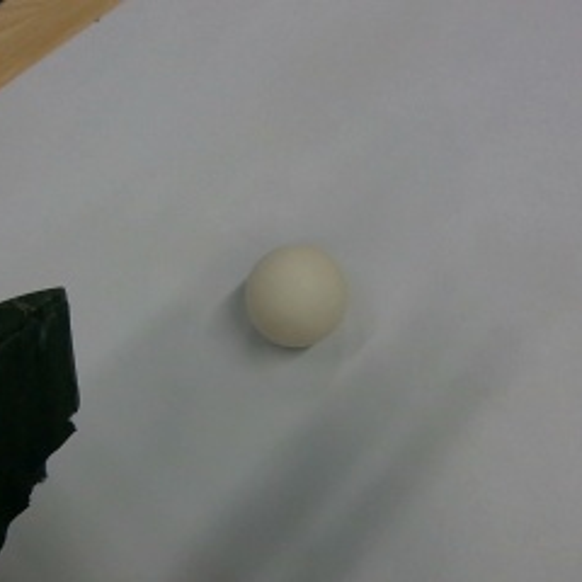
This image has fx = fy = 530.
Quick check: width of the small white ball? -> Probably around 38 mm.
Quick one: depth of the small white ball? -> Looks like 193 mm.
